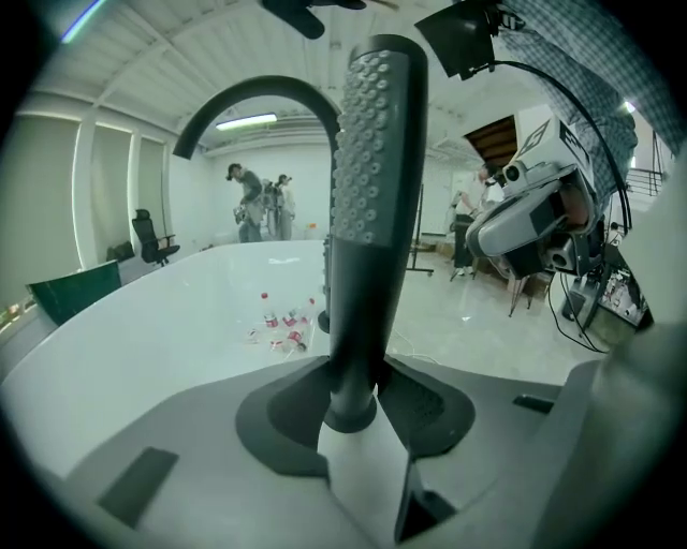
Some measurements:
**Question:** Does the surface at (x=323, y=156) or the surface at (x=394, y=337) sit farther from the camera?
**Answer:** That would be the surface at (x=323, y=156).

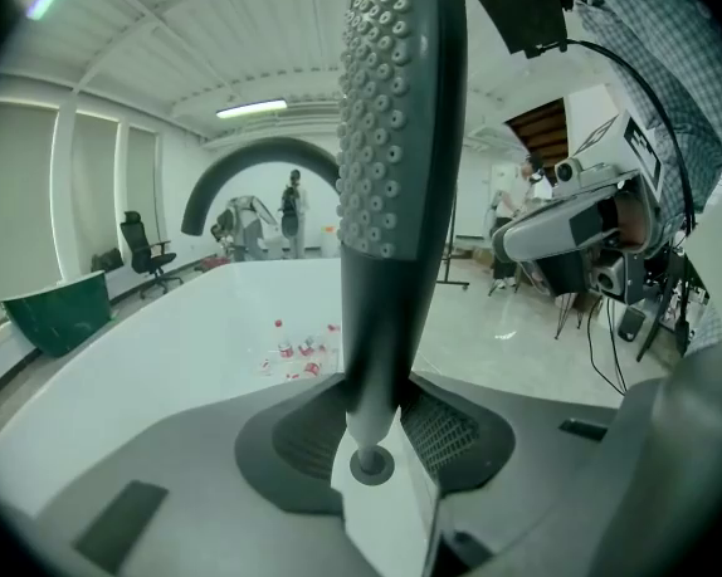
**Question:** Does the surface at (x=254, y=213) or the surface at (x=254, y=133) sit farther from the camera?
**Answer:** That would be the surface at (x=254, y=133).

